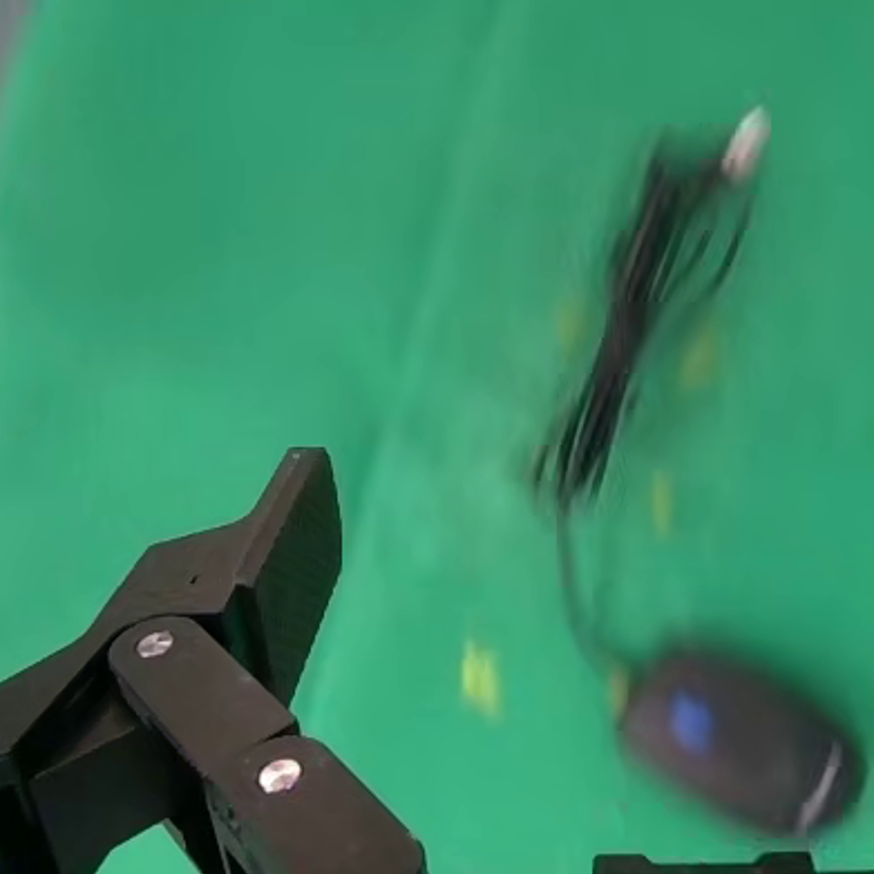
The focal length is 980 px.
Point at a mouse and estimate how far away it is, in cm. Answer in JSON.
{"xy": [736, 736], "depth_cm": 38.4}
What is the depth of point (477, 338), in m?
0.370
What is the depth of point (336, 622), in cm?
36.9
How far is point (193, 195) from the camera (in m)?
0.345
